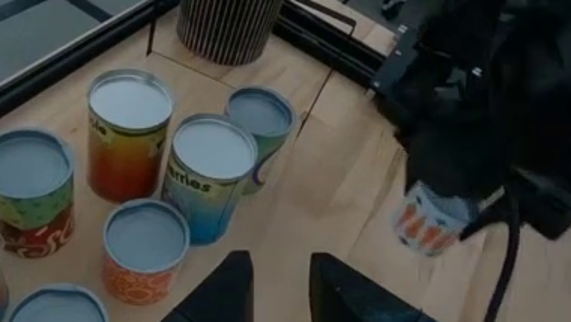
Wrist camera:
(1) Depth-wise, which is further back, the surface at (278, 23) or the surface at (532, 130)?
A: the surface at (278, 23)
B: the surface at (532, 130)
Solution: A
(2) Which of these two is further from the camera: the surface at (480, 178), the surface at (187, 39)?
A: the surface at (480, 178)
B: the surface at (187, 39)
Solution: B
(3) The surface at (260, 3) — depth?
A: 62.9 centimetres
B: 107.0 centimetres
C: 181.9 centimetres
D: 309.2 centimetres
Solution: A
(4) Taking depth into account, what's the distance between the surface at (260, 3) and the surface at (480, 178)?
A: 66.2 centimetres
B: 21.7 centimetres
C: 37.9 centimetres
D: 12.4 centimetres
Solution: C
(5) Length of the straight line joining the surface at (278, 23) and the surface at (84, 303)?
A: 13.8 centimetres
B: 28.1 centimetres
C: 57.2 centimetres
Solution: C
